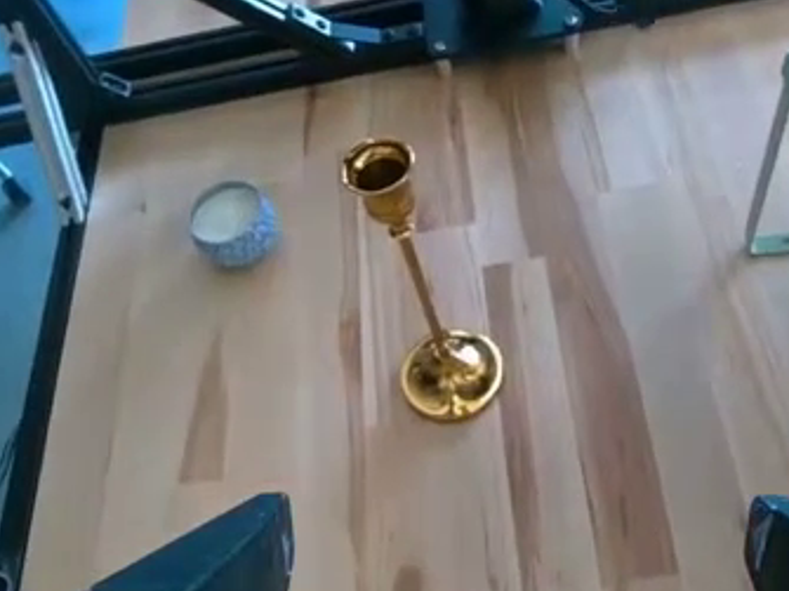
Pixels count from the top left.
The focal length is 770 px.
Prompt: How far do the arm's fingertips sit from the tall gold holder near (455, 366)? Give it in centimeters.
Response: 38.1

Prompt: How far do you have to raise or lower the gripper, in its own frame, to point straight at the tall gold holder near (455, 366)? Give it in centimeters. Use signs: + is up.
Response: -10.0

